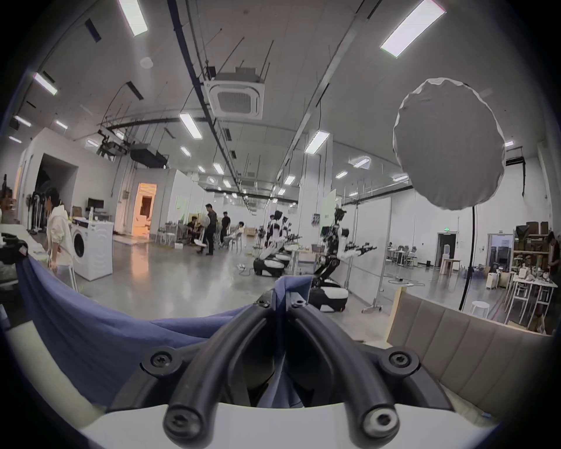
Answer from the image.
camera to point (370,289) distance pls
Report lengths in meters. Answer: about 2.334 meters
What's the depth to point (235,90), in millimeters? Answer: about 2140 millimeters
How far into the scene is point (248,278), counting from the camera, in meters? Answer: about 3.467 meters
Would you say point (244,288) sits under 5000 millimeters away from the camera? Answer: yes
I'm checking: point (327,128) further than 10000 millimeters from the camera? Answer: no
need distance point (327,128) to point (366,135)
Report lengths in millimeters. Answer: about 1627 millimeters
